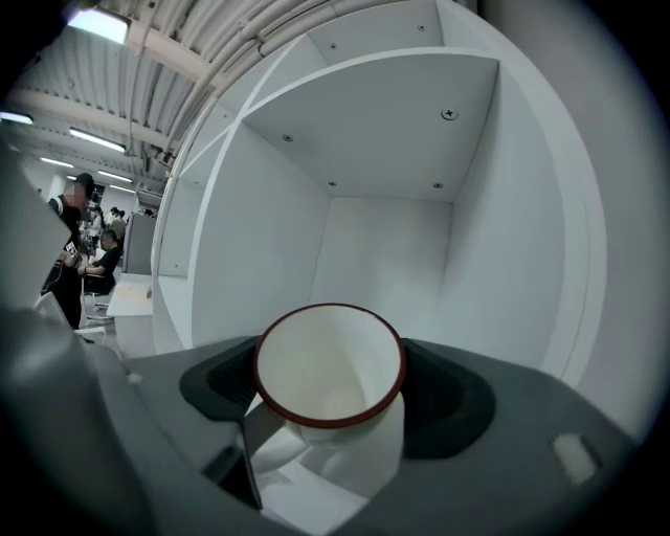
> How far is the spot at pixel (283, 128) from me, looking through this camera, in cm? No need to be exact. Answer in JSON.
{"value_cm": 17}
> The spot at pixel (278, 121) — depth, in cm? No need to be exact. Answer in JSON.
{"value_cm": 15}
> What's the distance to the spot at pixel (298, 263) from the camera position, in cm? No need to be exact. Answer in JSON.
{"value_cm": 30}
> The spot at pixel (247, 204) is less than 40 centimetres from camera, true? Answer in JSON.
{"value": true}
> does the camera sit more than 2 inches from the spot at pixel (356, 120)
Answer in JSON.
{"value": true}
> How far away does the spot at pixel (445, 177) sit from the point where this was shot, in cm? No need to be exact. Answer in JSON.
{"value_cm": 19}
